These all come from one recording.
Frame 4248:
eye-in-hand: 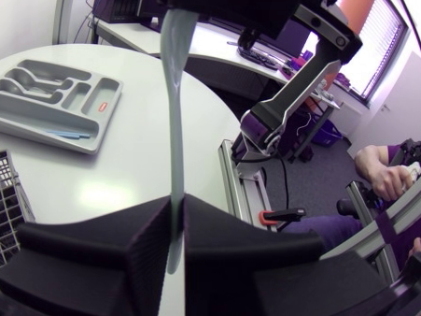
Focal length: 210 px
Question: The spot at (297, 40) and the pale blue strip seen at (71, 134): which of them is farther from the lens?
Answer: the spot at (297, 40)

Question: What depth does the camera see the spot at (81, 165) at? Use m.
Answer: 0.35 meters

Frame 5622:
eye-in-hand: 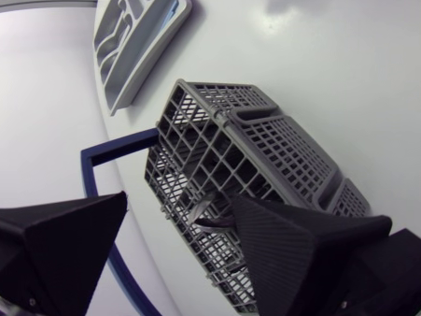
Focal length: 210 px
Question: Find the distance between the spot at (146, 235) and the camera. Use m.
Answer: 0.65 meters

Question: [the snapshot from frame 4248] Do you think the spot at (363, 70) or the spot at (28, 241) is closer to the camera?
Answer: the spot at (28, 241)

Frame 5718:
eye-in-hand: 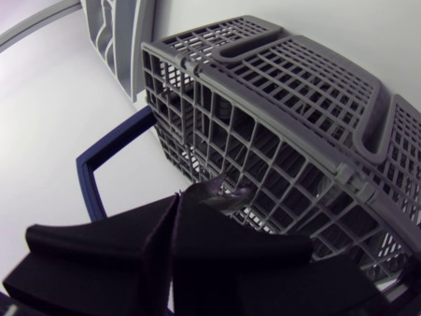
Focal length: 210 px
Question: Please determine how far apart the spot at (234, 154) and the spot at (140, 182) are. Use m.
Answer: 0.62 meters

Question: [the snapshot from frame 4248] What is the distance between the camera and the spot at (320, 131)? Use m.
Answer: 2.35 meters

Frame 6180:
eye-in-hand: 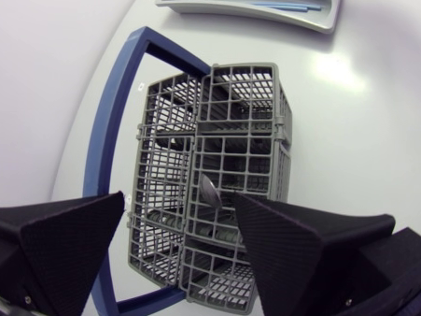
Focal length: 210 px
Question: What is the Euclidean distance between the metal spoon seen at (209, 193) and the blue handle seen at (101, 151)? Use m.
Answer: 0.10 meters

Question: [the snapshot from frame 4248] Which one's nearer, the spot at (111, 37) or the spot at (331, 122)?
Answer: the spot at (111, 37)

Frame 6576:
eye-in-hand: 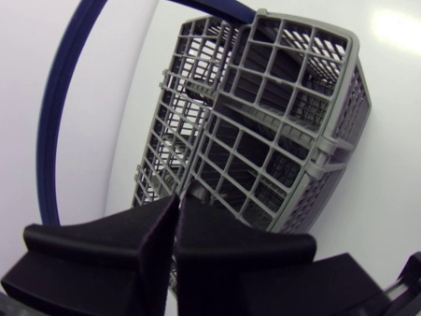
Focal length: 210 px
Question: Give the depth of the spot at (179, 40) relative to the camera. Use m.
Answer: 0.16 meters

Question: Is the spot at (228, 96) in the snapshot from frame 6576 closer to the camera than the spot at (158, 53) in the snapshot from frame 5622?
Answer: yes

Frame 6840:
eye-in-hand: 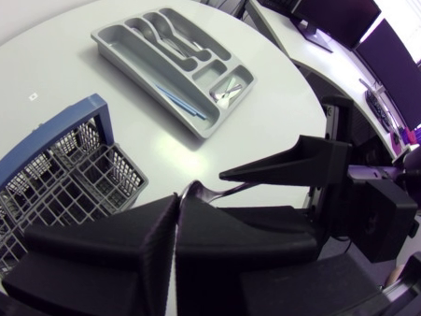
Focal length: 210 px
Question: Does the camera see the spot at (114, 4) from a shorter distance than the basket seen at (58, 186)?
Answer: no

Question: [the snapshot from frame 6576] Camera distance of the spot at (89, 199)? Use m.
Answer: 0.68 meters

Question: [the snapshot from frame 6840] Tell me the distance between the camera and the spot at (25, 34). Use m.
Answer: 0.34 meters

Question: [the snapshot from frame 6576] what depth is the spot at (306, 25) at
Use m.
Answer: 0.08 meters

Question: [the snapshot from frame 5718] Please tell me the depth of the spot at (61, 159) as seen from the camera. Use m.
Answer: 0.61 meters

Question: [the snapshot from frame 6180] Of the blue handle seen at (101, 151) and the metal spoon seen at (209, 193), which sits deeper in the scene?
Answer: the metal spoon

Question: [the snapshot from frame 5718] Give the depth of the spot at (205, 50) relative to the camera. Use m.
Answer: 0.12 meters

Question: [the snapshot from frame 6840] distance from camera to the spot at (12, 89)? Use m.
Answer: 0.29 meters

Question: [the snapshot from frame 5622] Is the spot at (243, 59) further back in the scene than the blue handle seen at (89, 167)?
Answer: yes

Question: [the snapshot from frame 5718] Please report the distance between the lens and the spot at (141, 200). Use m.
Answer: 0.67 meters

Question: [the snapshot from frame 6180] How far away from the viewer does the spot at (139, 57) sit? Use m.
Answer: 0.11 meters

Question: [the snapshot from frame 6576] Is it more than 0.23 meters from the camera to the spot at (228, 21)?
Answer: no

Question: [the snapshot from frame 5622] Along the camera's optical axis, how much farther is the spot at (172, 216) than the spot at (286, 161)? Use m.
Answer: 0.08 meters

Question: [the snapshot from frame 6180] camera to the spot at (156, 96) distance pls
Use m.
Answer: 0.22 meters

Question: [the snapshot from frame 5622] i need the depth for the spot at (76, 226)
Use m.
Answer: 0.06 meters

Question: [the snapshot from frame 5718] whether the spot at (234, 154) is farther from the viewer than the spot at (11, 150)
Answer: no

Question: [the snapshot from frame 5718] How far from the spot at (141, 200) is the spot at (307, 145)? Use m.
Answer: 0.67 meters

